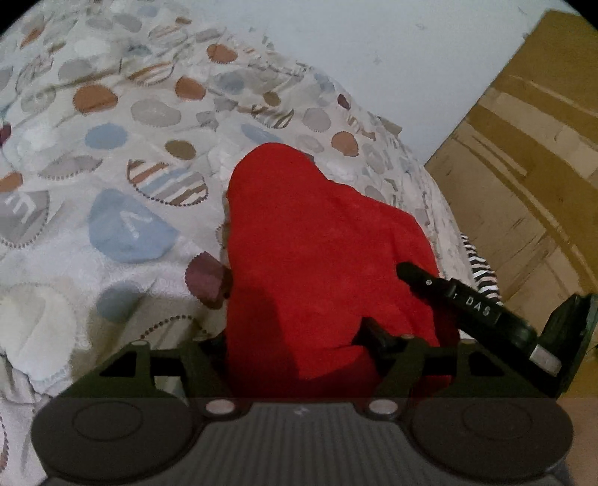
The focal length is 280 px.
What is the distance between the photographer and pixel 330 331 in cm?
12.6

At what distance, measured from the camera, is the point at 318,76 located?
0.527 metres

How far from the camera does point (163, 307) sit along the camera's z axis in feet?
0.527

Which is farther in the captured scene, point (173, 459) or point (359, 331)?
point (359, 331)

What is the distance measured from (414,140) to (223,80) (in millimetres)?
1318

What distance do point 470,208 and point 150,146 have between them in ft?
4.181

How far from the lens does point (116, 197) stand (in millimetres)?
178

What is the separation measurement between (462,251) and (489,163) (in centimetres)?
78.4

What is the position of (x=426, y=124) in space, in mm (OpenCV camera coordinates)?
(699, -759, 1312)

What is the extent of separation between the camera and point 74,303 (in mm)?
130

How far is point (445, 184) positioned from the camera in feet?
4.239

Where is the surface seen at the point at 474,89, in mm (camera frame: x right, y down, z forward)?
(983, -974, 1133)

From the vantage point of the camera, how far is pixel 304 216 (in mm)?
180

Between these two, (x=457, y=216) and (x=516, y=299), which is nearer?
(x=516, y=299)

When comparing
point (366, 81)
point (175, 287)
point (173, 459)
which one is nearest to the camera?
point (173, 459)

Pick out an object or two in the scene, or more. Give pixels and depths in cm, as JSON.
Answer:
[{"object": "single red garment", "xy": [318, 239], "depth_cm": 16.8}, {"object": "quilt", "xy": [123, 157], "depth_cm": 21.0}]

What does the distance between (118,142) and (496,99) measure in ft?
5.485

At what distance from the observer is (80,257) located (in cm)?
14.4
